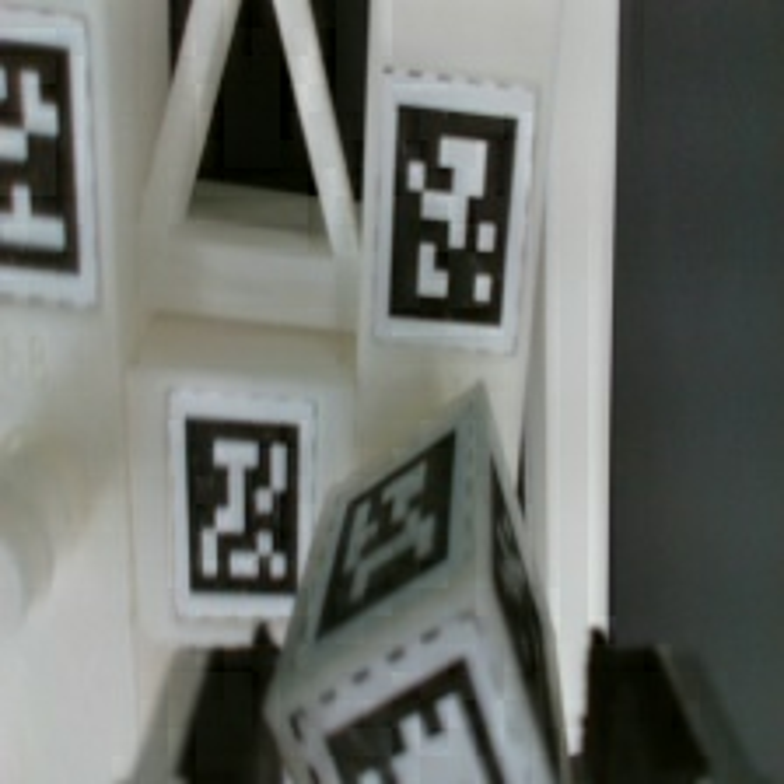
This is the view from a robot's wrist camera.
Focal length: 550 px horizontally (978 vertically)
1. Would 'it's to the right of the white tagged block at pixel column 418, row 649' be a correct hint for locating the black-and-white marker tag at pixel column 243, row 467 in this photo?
no
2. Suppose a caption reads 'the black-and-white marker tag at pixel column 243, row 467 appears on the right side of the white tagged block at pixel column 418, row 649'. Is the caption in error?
yes
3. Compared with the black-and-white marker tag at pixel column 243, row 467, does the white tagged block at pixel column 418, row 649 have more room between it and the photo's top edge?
yes
